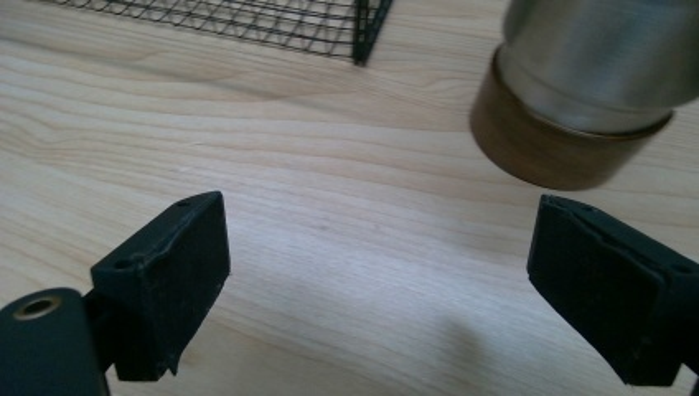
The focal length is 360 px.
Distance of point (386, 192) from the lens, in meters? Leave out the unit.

0.145

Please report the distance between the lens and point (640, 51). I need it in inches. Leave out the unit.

3.8

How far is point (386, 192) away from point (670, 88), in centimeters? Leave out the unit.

9.4

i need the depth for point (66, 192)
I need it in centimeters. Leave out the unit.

14.1

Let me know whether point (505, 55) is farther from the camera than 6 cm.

Yes.

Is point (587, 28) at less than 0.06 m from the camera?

No.

